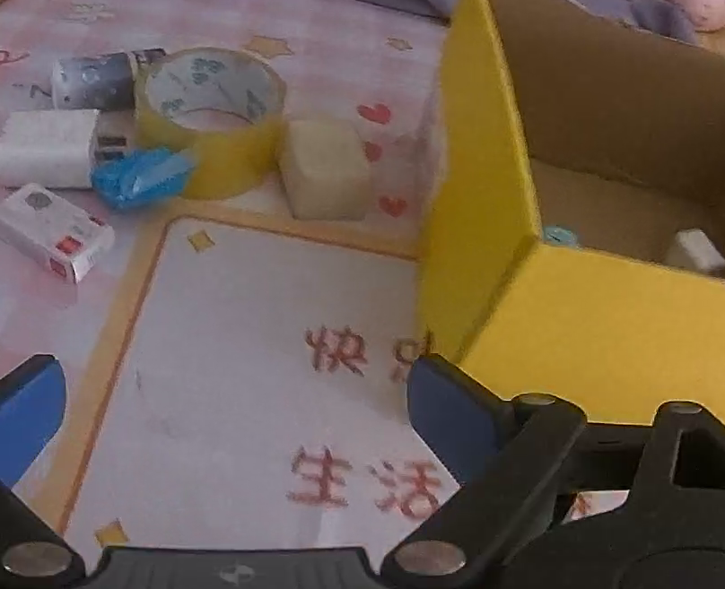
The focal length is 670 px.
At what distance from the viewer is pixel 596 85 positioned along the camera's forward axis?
390 mm

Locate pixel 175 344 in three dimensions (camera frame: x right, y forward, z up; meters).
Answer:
(-0.081, 0.286, -0.023)

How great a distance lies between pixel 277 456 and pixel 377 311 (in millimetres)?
93

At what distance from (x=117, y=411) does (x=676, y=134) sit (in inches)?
15.00

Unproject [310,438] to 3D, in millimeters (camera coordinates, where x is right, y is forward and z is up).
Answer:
(-20, 274, -60)

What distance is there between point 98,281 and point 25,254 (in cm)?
4.1

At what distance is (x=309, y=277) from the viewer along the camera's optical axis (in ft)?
1.084

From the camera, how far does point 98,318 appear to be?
0.930 feet

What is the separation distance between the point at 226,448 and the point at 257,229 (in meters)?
0.128

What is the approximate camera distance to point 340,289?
0.331 m

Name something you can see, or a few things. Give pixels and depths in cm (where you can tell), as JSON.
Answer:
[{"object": "small white-and-red box", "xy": [51, 233], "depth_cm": 28.7}, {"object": "white block", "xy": [47, 148], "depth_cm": 30.8}, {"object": "white printed mat", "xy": [256, 372], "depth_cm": 28.8}, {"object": "small bottle", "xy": [94, 81], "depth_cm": 35.3}, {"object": "yellow tape roll", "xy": [211, 121]}, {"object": "open yellow cardboard box", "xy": [642, 318], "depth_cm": 22.5}]

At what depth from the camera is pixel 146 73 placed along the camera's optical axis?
1.127ft

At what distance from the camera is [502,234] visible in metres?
0.226

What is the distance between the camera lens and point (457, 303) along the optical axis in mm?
266

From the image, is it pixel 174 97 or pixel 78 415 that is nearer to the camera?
pixel 78 415

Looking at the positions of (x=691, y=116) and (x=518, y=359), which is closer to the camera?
(x=518, y=359)

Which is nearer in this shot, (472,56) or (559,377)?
(559,377)

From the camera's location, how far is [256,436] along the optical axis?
0.268 metres
